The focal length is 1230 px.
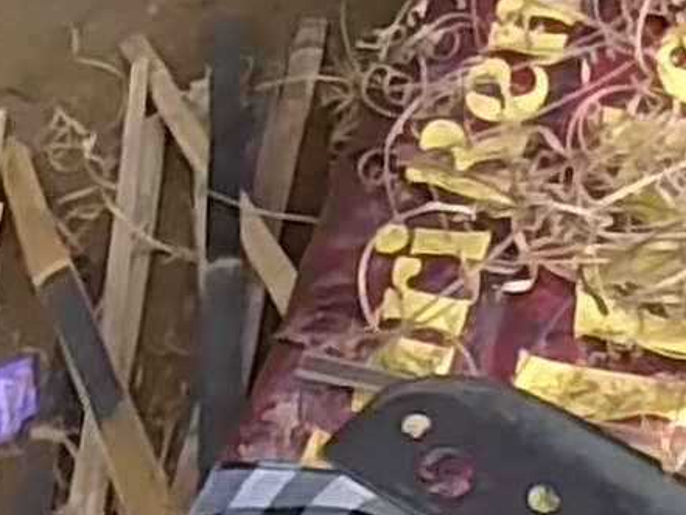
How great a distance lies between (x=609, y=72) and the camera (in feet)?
2.476

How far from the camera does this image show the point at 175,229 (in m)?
1.303

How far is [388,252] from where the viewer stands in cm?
75.2

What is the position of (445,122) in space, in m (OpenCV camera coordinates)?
(0.067, -0.087, 0.783)

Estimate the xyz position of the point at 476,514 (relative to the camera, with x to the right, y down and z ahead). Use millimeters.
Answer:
(46, 86, 423)

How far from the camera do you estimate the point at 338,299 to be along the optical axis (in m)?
0.774

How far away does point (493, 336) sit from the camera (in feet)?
2.304

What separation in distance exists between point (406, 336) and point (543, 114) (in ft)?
0.570

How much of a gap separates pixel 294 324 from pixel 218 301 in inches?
13.43

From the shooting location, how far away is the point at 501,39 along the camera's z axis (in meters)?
0.800

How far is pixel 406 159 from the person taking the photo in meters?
0.777

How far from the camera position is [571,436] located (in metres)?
0.445

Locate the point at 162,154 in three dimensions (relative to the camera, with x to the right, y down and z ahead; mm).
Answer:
(-185, -110, 1329)

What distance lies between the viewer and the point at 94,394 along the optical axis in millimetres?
1086
